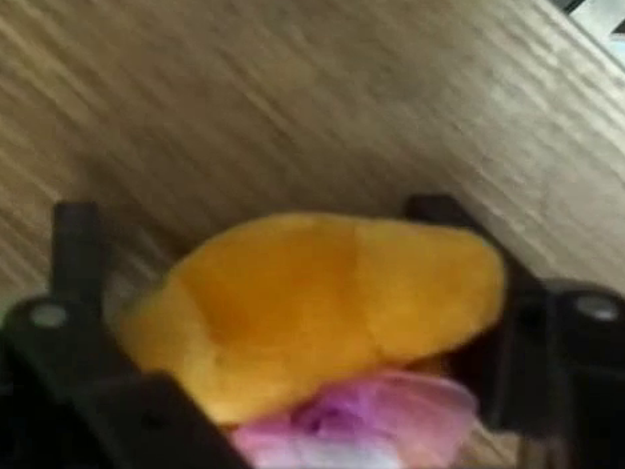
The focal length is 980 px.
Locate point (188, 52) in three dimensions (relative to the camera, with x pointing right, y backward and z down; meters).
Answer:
(-0.021, -0.165, -0.031)

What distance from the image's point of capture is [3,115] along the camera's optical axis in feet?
0.534

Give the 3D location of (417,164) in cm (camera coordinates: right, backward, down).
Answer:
(1.8, -17.8, -1.2)

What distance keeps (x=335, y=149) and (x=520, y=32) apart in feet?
0.119

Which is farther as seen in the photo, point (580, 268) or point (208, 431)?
point (580, 268)

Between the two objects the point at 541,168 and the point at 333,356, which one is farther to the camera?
the point at 541,168

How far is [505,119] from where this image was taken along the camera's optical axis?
17.8 centimetres

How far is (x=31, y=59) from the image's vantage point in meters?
0.161

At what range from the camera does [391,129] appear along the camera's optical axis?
0.575 ft

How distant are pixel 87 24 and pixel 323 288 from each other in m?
0.061

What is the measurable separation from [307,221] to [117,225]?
0.126ft

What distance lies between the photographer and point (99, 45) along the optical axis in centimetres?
16.2

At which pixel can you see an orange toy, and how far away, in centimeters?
(311,296), 14.2 centimeters

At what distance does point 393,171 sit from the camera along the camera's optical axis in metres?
0.177

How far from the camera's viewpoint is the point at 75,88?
16.4 centimetres

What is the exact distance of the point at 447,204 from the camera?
0.171 metres

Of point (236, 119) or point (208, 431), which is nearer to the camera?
point (208, 431)
